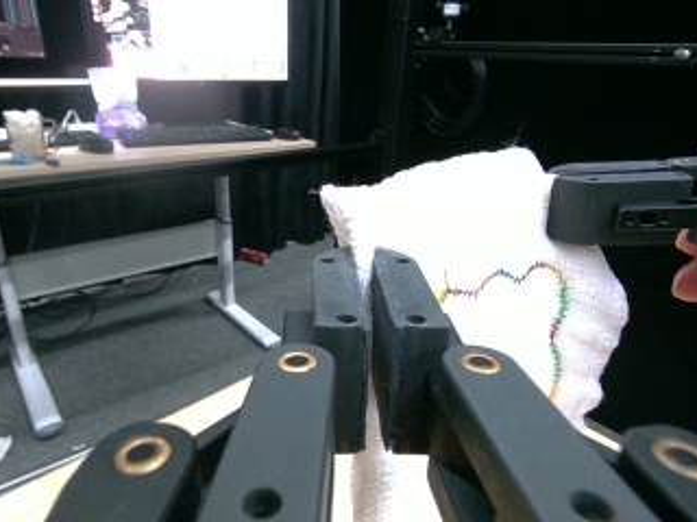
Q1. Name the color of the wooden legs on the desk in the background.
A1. The legs are metal, silver-grey.

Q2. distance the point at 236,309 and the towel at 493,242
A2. 1.79 m

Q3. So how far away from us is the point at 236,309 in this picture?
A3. 1.87 m

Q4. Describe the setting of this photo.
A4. A room with a computer desk, grey carpet and black curtains.

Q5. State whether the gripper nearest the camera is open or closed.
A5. Closed, or nearly so, on the cloth.

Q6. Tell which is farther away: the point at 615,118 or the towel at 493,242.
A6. the point at 615,118

